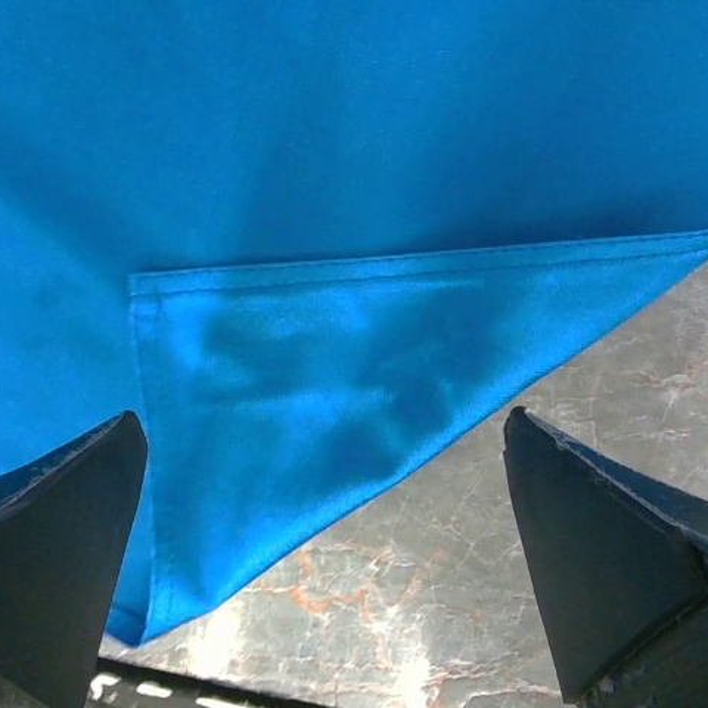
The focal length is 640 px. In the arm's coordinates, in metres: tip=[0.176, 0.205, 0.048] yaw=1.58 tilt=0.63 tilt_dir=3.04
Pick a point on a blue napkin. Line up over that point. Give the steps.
Blue napkin: at (261, 220)
Where the gripper would land: (312, 375)
Gap right in the picture: about -0.014 m
Gap up in the picture: about 0.045 m
Picture right, in the arm's axes = (cos(yaw), sin(yaw)) = (cos(1.58), sin(1.58)) = (-0.009, 1.000)
Picture up, in the arm's axes = (-sin(yaw), cos(yaw)) = (-1.000, -0.009)
Move = gap right * picture right + gap up * picture up = -0.014 * (-0.009, 1.000) + 0.045 * (-1.000, -0.009) = (-0.045, -0.014) m
New position = tip + move = (0.176, 0.205) + (-0.045, -0.014) = (0.131, 0.191) m
Distance to move = sqrt((-0.045)^2 + (-0.014)^2) = 0.047 m
Lined up before the move (within 0.02 m)? 0.047 >= 0.02, so no
